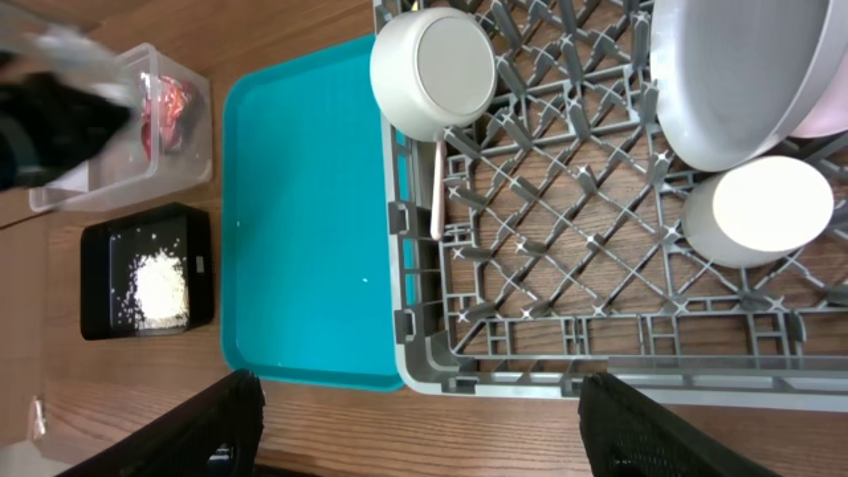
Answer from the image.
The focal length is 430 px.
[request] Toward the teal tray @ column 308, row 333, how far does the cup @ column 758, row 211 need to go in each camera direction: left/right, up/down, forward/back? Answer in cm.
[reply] 34.0 left, 13.6 down, 28.4 forward
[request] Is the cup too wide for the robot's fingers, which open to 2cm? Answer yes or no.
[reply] Yes
